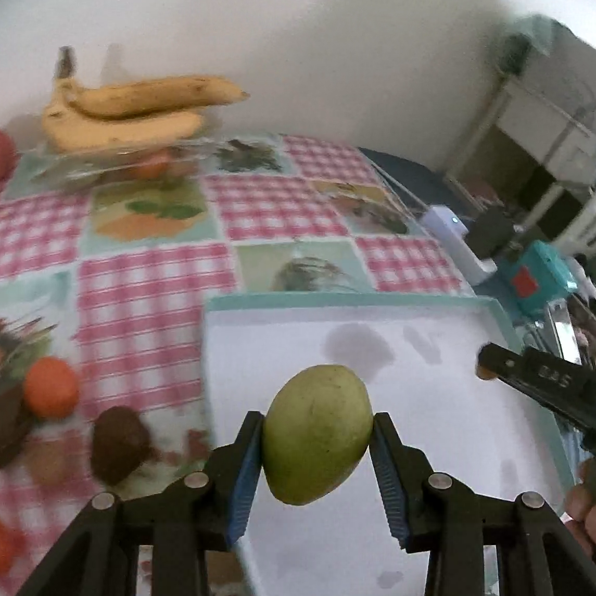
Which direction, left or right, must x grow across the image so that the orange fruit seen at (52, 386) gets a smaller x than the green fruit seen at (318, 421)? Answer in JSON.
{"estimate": "right"}
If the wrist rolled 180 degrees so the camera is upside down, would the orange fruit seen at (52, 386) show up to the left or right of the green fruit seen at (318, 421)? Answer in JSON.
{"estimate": "right"}
